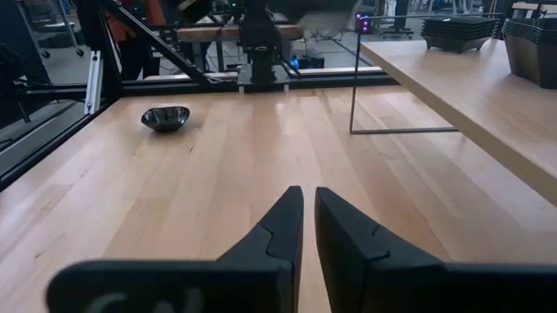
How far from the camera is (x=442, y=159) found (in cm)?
44.1

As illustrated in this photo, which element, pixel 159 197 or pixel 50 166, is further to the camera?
pixel 50 166

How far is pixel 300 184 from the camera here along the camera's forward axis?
39.9 centimetres

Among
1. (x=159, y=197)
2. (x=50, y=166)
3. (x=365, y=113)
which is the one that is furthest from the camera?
(x=365, y=113)

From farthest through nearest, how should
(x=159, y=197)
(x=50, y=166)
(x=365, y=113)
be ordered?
(x=365, y=113)
(x=50, y=166)
(x=159, y=197)

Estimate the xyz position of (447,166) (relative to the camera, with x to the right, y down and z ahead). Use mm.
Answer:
(245, 14, 426)

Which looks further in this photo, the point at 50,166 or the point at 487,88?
the point at 50,166

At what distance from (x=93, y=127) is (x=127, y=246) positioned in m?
0.380

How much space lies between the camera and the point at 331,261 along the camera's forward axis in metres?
0.087

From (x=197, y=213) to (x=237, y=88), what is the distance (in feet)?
1.491

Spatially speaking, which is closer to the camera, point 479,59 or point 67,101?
point 479,59

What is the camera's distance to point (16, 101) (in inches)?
27.41

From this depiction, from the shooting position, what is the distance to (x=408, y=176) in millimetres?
410

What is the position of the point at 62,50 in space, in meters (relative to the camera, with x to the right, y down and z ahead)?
(-2.424, -1.190, 3.331)

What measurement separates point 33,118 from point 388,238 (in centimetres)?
77.8

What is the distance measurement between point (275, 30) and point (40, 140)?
50.2cm

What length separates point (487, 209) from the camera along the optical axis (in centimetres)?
34.4

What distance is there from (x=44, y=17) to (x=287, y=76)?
12.419 ft

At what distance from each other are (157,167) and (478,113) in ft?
1.338

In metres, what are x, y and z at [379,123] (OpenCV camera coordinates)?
(0.191, -0.063, 0.559)

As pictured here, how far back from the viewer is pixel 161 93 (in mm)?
742

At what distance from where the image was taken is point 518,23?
344 mm

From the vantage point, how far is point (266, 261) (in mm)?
57
